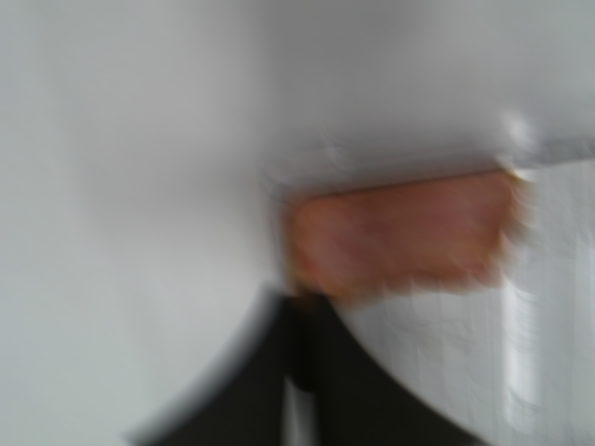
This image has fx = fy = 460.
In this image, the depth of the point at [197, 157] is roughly 7 inches.
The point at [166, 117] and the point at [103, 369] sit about 4 inches from each other.
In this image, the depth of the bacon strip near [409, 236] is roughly 7 inches.
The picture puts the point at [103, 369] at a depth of 7 inches.
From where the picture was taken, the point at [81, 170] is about 7 inches away.
